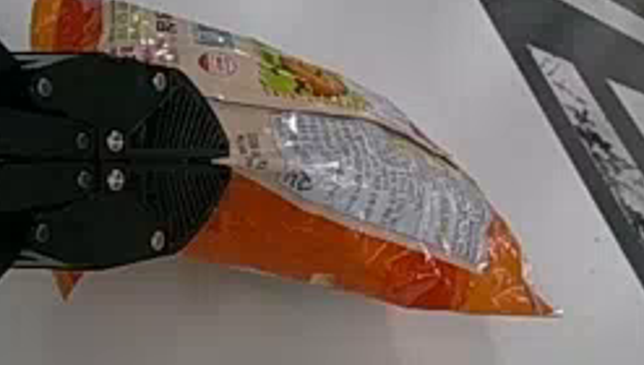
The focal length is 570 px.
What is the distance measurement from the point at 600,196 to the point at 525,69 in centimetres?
75.3

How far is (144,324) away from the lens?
0.832ft

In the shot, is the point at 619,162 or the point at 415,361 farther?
the point at 619,162

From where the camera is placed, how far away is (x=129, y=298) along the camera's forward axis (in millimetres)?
259

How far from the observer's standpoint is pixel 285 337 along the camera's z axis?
279mm

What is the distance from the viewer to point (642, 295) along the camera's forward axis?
45.7cm

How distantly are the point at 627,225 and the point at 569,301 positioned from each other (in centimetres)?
206.0

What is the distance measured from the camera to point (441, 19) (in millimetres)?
601

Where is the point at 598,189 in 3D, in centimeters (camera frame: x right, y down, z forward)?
(114.9, 3.0, 222.3)

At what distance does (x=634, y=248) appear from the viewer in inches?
81.81

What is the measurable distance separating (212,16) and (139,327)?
233mm

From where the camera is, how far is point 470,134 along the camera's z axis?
480mm

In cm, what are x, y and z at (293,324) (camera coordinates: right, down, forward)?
(-1.3, 7.0, 28.6)

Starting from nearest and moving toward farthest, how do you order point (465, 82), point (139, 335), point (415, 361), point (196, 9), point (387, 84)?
point (139, 335) < point (415, 361) < point (196, 9) < point (387, 84) < point (465, 82)

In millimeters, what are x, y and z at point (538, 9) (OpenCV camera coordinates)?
(1331, -1072, 3298)

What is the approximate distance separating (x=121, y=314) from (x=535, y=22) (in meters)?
3.283

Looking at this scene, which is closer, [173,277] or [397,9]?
[173,277]

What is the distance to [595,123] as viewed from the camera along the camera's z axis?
2647 mm

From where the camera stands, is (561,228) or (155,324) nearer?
(155,324)

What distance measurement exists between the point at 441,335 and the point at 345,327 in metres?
0.064

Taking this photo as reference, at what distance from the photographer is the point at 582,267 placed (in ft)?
1.435

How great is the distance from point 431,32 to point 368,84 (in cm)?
15.9

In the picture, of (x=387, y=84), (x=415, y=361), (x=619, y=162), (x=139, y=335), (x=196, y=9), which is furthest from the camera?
(x=619, y=162)
